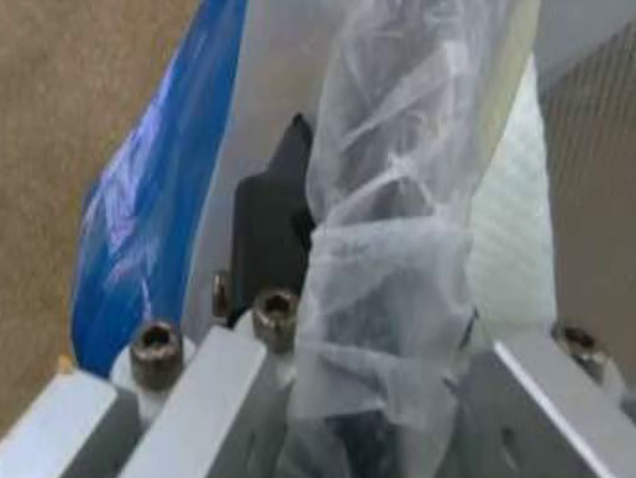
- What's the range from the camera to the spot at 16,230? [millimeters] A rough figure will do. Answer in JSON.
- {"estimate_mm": 434}
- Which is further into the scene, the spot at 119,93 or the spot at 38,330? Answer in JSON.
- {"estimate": "spot at 119,93"}
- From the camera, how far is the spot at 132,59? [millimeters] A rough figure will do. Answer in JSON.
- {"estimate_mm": 520}
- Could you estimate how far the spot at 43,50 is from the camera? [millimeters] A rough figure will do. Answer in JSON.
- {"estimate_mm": 489}
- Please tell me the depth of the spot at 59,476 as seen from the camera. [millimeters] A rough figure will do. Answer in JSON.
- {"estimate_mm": 71}
